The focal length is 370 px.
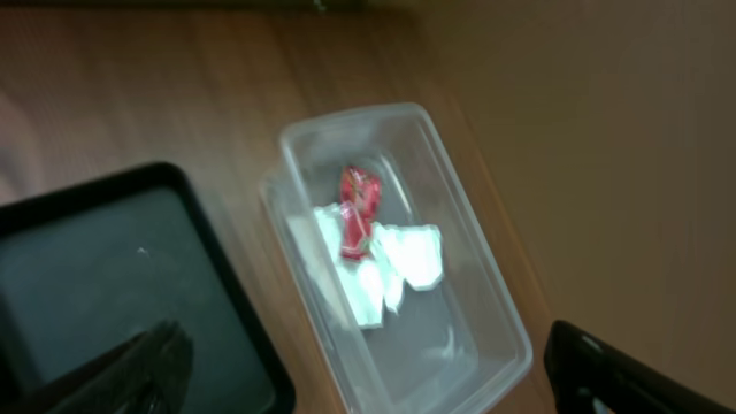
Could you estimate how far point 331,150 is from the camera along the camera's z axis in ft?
1.429

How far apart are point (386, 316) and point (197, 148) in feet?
0.953

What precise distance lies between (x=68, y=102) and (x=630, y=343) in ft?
2.330

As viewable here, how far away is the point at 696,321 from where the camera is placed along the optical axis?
16.51 inches

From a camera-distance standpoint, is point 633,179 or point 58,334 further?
point 633,179

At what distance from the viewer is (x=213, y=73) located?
442 millimetres

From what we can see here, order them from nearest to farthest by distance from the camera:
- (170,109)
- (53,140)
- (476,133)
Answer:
(53,140), (170,109), (476,133)

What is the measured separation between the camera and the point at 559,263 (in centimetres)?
53.9

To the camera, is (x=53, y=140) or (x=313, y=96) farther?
(x=313, y=96)

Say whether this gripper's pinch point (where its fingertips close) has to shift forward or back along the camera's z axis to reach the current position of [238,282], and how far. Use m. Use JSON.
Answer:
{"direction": "forward", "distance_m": 0.281}

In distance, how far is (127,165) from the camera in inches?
14.65

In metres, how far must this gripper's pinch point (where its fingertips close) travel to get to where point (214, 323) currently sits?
0.320

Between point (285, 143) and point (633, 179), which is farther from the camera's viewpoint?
point (633, 179)

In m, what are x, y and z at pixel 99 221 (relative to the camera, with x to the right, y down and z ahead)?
(-0.253, 0.013, 0.348)

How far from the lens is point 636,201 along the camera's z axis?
436 millimetres

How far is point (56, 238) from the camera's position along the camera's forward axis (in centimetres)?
33.0

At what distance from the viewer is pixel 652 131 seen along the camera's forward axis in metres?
0.405

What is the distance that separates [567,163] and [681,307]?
21.0cm

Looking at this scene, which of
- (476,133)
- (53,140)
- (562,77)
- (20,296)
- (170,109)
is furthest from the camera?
(476,133)

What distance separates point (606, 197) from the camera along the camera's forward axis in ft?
1.517

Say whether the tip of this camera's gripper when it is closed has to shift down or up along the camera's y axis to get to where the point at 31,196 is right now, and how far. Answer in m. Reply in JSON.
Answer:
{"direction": "up", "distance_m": 0.044}

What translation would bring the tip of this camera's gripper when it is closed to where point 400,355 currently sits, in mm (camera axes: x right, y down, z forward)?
(39, 144, 349)

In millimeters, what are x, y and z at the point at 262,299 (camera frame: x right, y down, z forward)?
(-112, 98, 394)

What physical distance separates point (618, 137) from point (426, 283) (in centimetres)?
28.5

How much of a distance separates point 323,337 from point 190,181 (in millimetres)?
221

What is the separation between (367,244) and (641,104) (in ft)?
1.118

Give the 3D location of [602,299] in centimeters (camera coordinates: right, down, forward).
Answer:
(31.7, 12.5, 50.2)
